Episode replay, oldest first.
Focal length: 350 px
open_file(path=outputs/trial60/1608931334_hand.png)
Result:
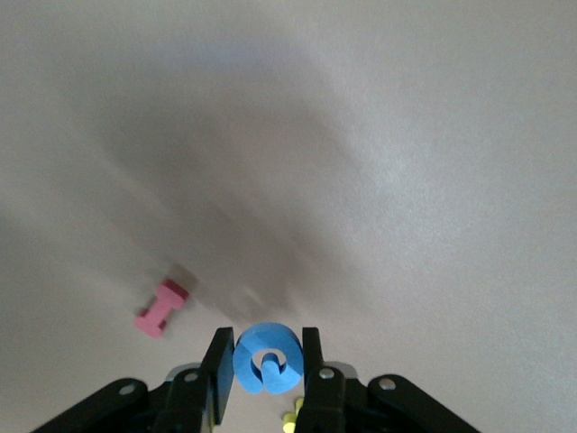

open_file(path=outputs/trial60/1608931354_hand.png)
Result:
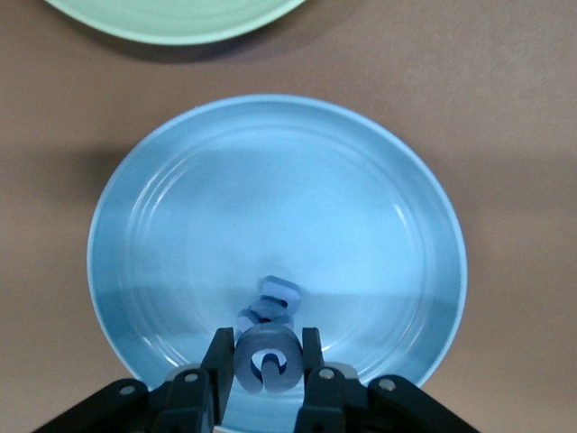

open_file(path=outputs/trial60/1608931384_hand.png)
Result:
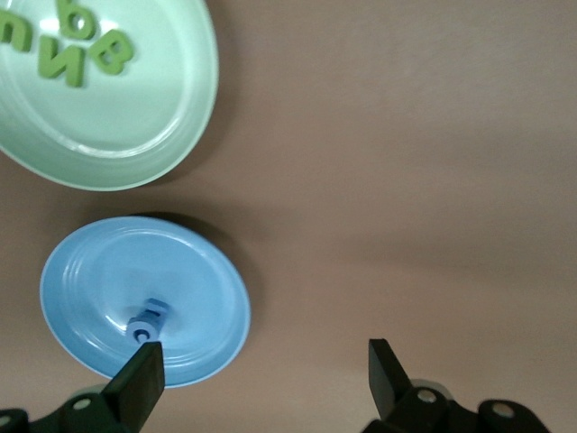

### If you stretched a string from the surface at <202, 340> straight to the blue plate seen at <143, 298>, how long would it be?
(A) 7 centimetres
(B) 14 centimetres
(A)

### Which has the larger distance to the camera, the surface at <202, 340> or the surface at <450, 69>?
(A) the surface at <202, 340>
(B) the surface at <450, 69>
(A)

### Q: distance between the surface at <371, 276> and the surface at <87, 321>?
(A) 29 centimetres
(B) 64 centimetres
(A)

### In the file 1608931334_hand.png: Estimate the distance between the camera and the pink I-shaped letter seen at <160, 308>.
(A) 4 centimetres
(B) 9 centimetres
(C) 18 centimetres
(C)

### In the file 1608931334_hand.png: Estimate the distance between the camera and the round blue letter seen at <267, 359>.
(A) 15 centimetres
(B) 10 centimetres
(A)

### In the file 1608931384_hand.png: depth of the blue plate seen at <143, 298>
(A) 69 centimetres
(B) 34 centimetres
(B)

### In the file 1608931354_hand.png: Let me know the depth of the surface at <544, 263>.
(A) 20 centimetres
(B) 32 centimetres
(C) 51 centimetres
(A)

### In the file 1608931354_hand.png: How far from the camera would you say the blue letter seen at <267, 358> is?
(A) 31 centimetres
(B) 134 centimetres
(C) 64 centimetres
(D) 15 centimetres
(D)

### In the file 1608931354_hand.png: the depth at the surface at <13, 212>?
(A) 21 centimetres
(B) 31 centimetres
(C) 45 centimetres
(A)

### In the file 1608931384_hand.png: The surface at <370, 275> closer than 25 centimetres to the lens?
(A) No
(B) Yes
(A)

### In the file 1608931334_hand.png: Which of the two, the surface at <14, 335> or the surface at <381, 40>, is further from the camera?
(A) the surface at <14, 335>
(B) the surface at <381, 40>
(A)

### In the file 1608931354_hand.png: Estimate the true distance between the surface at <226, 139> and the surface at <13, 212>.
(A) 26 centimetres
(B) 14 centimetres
(B)

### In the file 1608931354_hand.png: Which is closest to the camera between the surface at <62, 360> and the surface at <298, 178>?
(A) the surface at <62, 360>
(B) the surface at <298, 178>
(B)

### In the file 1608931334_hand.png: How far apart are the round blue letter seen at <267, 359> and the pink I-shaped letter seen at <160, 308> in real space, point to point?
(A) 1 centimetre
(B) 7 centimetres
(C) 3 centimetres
(B)

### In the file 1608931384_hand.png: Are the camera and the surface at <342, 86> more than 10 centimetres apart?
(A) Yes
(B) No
(A)

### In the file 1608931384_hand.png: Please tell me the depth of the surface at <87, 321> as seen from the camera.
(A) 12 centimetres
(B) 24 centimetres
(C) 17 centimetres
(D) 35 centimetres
(D)

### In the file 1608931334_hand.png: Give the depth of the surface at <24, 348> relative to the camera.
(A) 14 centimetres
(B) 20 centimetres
(B)

